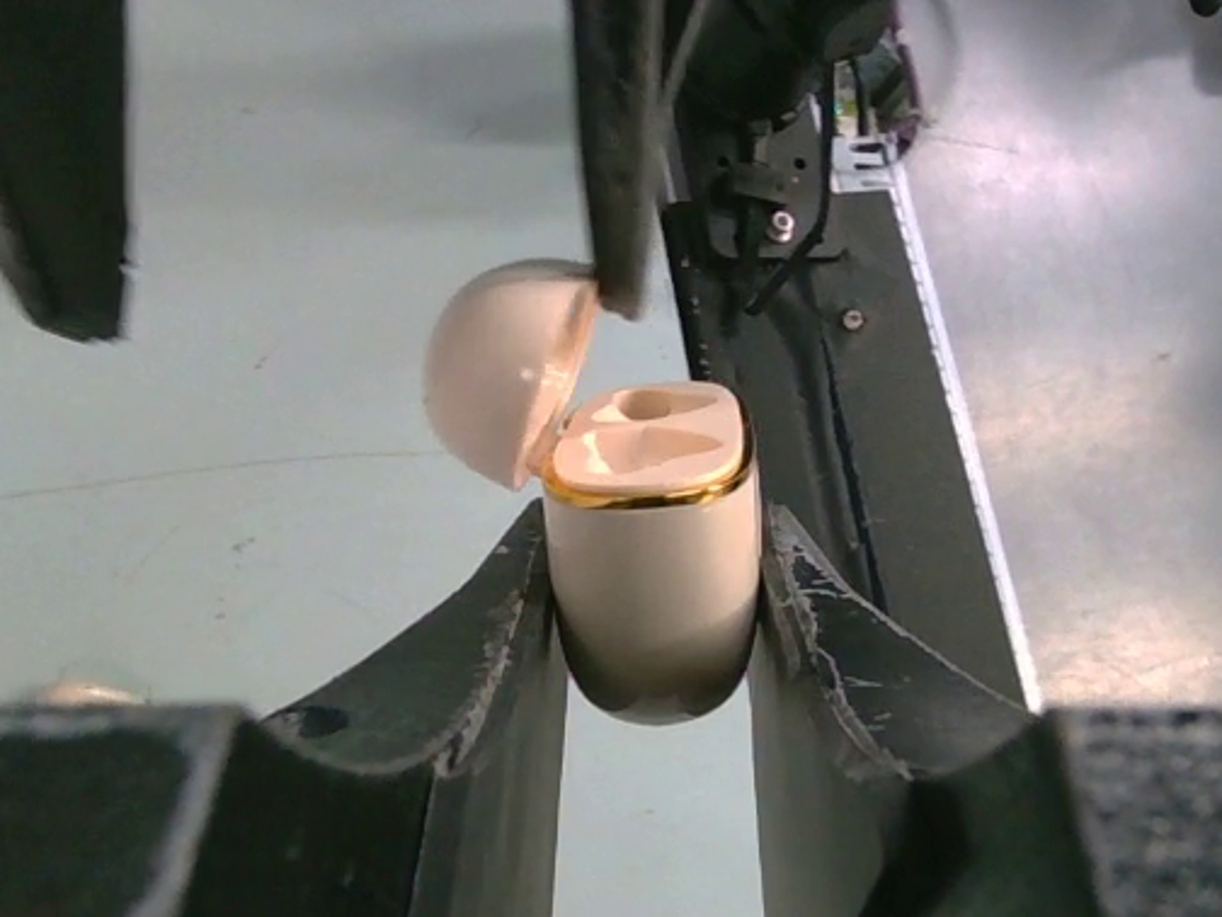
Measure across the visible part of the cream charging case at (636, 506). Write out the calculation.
True size ≈ 5.0 cm
Edge pixels: (502, 268), (736, 682)
Apparent size = √((736 - 502)² + (682 - 268)²) = 476 px
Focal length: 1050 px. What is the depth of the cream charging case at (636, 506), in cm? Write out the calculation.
Depth = focal length × true size / apparent size = 1050 × 5.0 / 476 = 11.0 cm
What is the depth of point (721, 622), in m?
0.106
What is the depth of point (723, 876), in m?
0.389
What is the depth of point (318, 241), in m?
0.422
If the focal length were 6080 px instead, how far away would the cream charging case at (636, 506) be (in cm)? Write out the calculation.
Depth = focal length × true size / apparent size = 6080 × 5.0 / 476 = 63.9 cm
